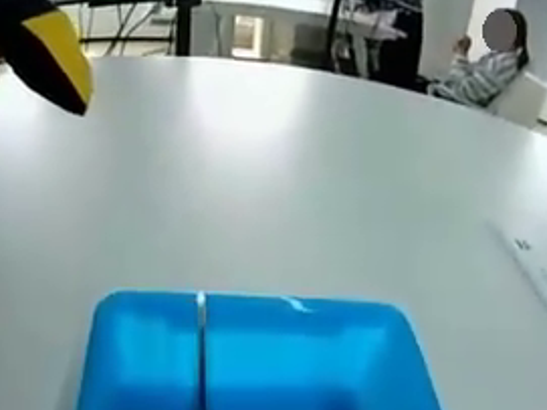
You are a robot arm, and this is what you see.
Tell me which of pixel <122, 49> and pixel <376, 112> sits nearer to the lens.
pixel <376, 112>

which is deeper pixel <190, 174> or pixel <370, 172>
pixel <370, 172>

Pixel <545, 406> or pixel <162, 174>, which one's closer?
pixel <545, 406>

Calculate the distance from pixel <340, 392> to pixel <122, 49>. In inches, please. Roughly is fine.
147

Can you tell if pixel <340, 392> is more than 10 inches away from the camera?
No

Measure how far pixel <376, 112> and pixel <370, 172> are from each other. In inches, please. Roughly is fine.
9

